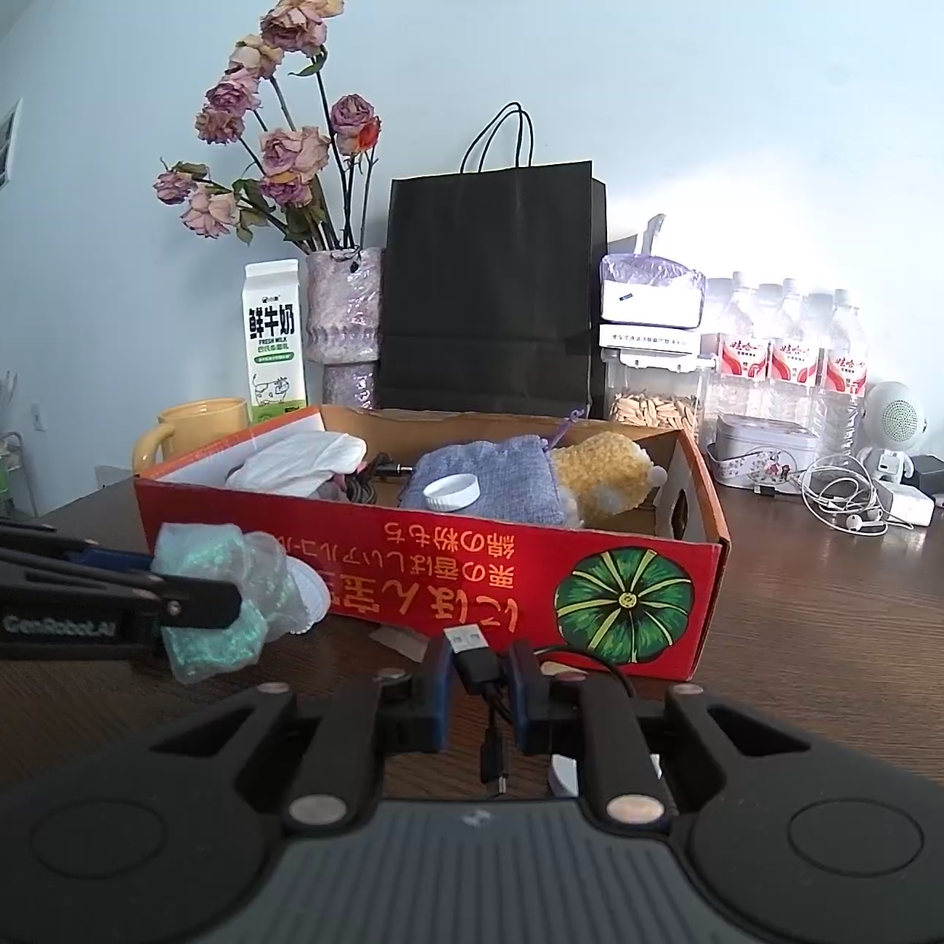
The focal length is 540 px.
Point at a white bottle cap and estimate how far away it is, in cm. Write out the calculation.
Location: (451, 493)
Endpoints: (426, 500), (479, 486)
Size in the image = sqrt((479 - 426)^2 + (500 - 486)^2) = 55 px
Physical size ≈ 2.9 cm
Distance = focal length * physical size / size in the image = 540 * 2.9 / 55 = 28.5 cm
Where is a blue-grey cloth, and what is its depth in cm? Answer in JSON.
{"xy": [515, 473], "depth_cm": 30.5}
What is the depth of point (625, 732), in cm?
7.5
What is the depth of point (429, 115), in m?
0.584
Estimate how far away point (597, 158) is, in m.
0.544
